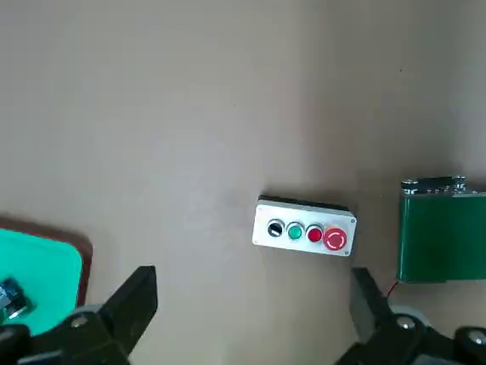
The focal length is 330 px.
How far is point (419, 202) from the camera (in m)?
0.555
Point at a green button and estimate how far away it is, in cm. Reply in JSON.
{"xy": [295, 230], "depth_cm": 54.8}
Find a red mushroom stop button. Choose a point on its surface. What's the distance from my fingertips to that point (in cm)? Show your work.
Where the fingertips would meet: at (255, 272), depth ≈ 15.6 cm
Red mushroom stop button: at (335, 239), depth ≈ 54.0 cm
Ahead = object depth - fingertip depth = 54.0 - 15.6 = 38.4 cm
Right of the fingertips ≈ 11.0 cm
Down from the fingertips ≈ 7.0 cm
Total distance = √(ahead² + right² + down²) = √(38.4² + 11.0² + 7.0²) = 40.6 cm
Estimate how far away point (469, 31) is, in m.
0.573
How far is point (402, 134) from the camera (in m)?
0.600
